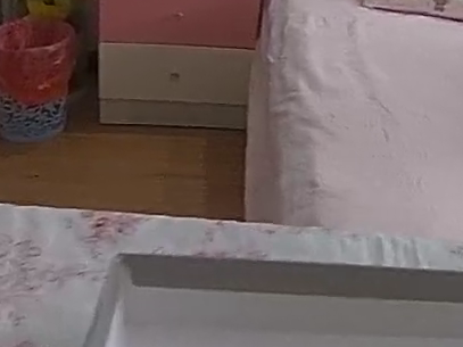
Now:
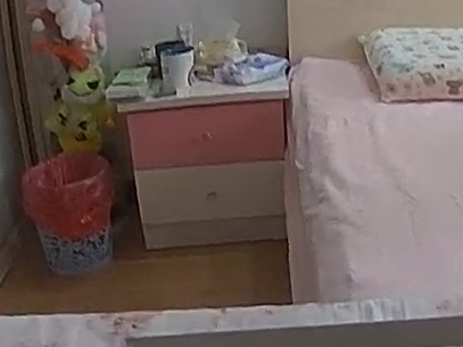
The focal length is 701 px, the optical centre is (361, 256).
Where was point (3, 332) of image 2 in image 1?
out of view
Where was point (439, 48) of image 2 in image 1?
out of view
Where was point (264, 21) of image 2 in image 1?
out of view
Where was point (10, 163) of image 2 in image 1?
out of view
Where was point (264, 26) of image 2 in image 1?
out of view
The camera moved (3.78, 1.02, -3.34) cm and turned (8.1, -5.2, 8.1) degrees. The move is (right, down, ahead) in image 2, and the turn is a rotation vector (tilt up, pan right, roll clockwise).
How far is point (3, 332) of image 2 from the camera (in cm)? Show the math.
In image 1: out of view, so can't triangulate
Depth ≈ 34.8 cm
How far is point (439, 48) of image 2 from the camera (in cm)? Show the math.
In image 1: out of view, so can't triangulate
Depth ≈ 181.9 cm
